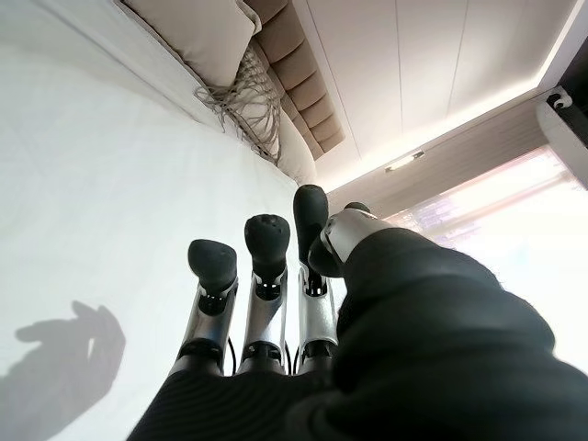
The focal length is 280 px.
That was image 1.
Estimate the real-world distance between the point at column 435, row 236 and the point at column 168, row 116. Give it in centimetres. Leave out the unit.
241.1
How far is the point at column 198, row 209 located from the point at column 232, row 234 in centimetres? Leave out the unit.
7.9
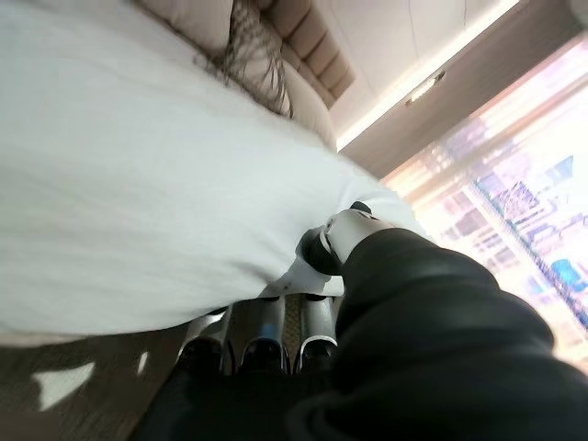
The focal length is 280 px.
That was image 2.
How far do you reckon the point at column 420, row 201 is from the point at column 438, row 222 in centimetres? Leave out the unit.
23.4
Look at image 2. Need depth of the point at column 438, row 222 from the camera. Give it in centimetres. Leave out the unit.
239.2
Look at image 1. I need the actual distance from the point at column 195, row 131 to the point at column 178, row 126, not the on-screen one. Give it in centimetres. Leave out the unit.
4.8
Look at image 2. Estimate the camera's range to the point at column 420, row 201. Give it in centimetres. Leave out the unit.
248.2
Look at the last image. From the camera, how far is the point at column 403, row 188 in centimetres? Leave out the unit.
257.9
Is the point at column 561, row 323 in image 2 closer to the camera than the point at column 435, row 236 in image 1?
yes
